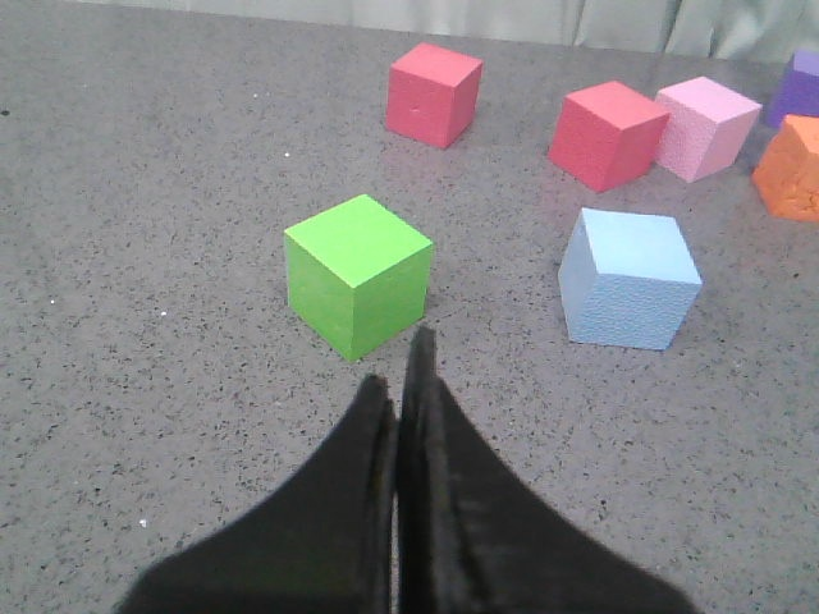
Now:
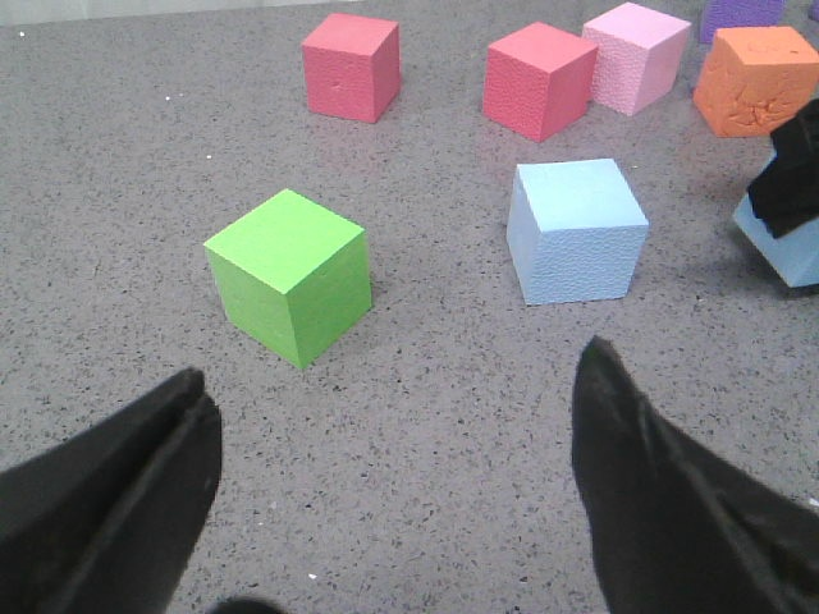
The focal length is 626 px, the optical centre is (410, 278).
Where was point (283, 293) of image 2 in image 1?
[352, 287]
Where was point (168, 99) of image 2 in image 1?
[255, 96]
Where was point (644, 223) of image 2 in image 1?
[697, 282]
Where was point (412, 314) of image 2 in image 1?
[460, 330]
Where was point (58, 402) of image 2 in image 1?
[123, 352]
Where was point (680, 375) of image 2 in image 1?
[710, 432]
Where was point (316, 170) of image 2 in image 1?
[385, 183]
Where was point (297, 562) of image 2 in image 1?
hidden
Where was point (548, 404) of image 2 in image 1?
[579, 437]
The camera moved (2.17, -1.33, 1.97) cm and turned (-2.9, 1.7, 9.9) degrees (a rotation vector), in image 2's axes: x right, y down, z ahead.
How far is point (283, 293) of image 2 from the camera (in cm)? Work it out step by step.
Match in image 1: (352, 287)
Lens distortion: small
Corrected for the turn = (352, 287) rotated by (2.9, -1.7, -9.9) degrees = (333, 267)
Shift in x = 333 - 283 = 50 px
Pixels from centre = 333 - 410 = -77 px
Depth = (focal length * move right - pixels from centre * move ahead) / shift = (626 * 2.17 - (-77) * 1.97) / 50 = (1358.42 - (-151.69)) / 50 = 1510.11 / 50 = 30.2 cm
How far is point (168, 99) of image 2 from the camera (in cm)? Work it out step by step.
Match in image 1: (255, 96)
Lens distortion: small
Corrected for the turn = (255, 96) rotated by (2.9, -1.7, -9.9) degrees = (200, 91)
Shift in x = 200 - 168 = 32 px
Pixels from centre = 200 - 410 = -210 px
Depth = (focal length * move right - pixels from centre * move ahead) / shift = (626 * 2.17 - (-210) * 1.97) / 32 = (1358.42 - (-413.7)) / 32 = 1772.12 / 32 = 55.4 cm
